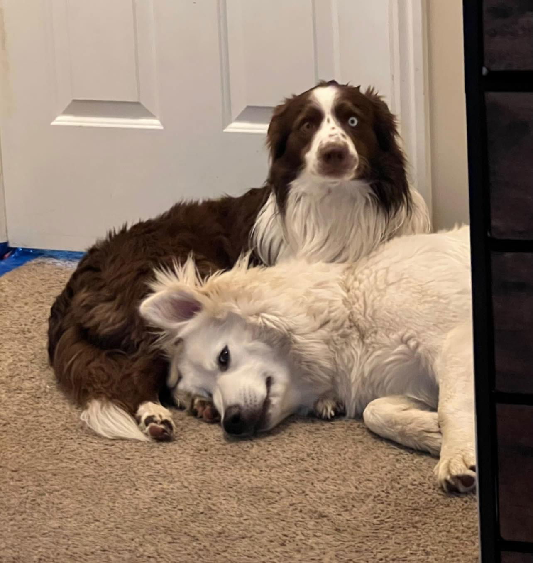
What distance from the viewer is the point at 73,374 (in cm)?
208

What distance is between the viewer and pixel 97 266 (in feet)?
7.36

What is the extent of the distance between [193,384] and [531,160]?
126cm

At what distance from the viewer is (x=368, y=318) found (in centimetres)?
201

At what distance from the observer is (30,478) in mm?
1801

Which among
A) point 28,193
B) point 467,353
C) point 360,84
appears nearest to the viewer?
point 467,353

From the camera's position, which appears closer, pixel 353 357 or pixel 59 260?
pixel 353 357

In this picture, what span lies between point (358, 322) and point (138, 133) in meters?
1.13

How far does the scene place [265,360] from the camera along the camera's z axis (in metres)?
2.00

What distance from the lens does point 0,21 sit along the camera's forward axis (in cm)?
288

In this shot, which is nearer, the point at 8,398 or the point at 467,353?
the point at 467,353

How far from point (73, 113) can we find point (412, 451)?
5.40 feet

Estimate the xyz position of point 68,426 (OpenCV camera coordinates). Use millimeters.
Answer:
(-433, 317, 2021)

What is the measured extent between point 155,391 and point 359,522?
68cm

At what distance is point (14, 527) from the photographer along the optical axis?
1621 mm

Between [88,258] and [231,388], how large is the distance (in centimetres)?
58

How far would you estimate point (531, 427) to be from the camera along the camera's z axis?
104 centimetres

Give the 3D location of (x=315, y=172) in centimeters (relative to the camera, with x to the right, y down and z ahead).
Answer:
(11, -25, 210)

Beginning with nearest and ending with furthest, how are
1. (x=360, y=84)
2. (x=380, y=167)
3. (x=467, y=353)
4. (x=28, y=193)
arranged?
1. (x=467, y=353)
2. (x=380, y=167)
3. (x=360, y=84)
4. (x=28, y=193)

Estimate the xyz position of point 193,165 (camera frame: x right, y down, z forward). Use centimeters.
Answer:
(-22, -35, 278)

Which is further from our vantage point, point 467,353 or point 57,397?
point 57,397

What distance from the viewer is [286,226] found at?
2.24 m

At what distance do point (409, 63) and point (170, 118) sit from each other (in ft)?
2.42
